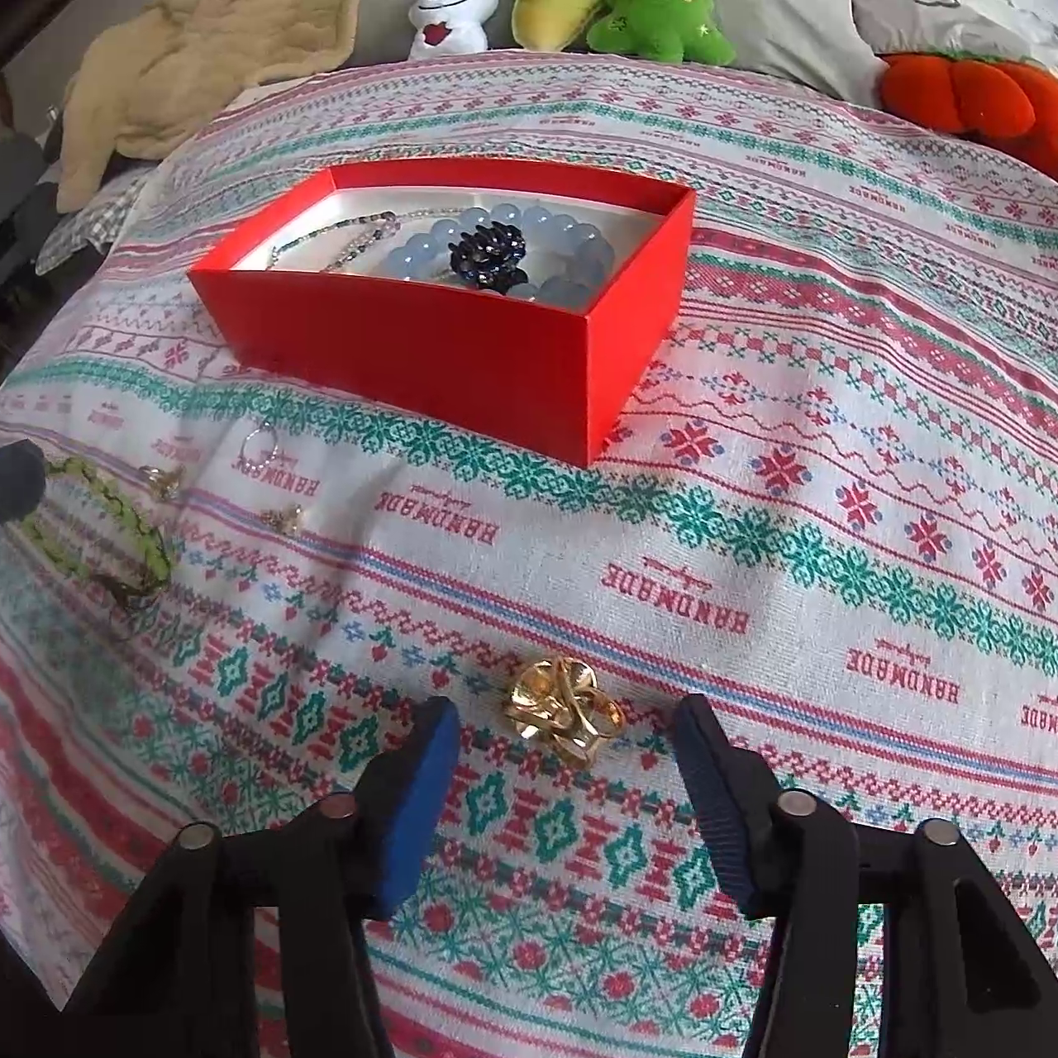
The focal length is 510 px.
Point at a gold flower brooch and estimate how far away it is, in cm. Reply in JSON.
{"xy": [563, 710], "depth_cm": 11.7}
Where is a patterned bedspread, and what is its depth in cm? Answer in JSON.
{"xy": [897, 459], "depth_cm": 14.7}
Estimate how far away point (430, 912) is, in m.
0.096
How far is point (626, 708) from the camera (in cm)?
12.3
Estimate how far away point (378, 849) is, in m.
0.068
